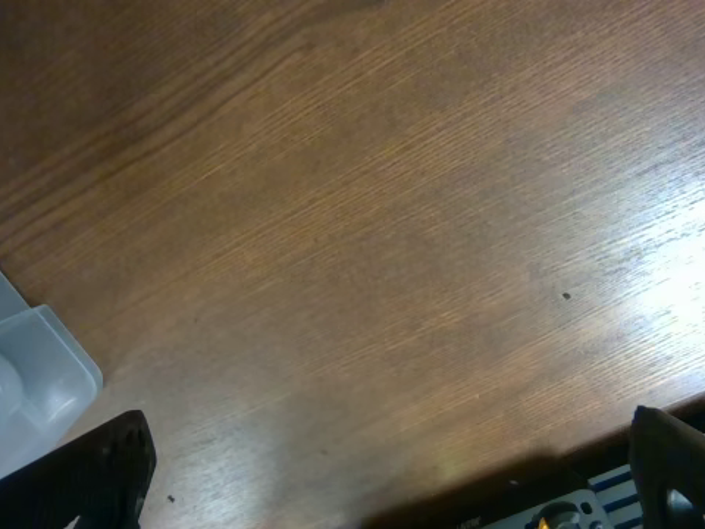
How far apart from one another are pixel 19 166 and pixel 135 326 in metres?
0.122

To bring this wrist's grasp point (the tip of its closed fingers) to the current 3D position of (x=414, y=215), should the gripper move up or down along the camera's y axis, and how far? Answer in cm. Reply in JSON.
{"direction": "up", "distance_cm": 6.4}

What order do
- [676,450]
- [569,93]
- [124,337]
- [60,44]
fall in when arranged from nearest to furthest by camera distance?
[676,450] < [569,93] < [60,44] < [124,337]

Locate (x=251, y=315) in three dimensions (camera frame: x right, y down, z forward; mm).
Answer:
(-66, 33, 320)

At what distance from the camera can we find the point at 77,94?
287 mm

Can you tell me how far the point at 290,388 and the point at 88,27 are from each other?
0.823ft

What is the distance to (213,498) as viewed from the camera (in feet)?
1.237

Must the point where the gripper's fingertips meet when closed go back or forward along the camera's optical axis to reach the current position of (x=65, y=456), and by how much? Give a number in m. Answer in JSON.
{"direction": "back", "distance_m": 0.018}

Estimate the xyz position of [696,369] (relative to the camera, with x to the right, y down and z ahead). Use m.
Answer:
(0.224, 0.068, 0.295)

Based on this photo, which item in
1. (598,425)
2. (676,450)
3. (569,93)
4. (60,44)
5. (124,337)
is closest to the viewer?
(676,450)

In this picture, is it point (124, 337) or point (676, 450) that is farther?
point (124, 337)

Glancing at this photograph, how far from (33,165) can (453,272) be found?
0.269m

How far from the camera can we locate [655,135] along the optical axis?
9.98 inches

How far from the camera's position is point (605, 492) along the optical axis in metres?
0.301

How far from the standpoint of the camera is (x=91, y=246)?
31.8 cm

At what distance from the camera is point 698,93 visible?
0.801 ft

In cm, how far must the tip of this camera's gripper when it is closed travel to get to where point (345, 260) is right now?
20.8

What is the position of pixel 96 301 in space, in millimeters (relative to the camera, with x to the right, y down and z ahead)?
(-173, 25, 331)

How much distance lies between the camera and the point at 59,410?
354 millimetres

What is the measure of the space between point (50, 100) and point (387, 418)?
0.291 metres

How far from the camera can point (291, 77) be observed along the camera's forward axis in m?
0.268

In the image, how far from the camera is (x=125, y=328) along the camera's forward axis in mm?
335

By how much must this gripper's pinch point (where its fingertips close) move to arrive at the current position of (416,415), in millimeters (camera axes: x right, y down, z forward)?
(39, 70, 236)

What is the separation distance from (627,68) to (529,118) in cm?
5.6

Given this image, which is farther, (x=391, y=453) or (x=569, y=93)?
(x=391, y=453)

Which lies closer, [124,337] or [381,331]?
[381,331]

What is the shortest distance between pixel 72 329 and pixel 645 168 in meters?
0.382
